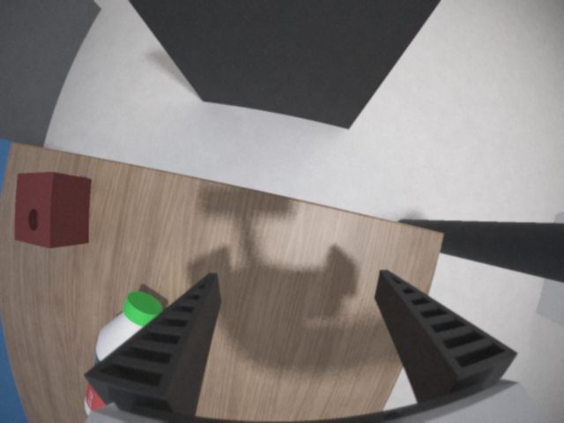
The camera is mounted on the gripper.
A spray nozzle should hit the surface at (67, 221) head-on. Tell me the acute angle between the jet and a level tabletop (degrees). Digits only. 0
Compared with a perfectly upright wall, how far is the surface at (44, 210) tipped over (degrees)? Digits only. 90
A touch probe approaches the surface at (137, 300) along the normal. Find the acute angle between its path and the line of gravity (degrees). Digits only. 90
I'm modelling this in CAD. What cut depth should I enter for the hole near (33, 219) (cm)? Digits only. 1.1
